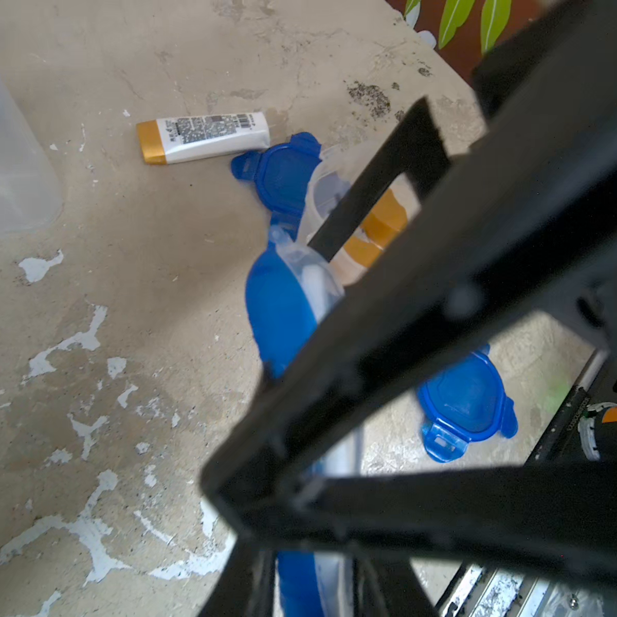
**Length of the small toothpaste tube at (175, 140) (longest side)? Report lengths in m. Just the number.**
0.116

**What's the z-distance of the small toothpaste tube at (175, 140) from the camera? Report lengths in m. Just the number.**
0.310

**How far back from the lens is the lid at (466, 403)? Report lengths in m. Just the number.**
0.307

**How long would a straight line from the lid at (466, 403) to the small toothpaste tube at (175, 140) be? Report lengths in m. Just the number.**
0.340

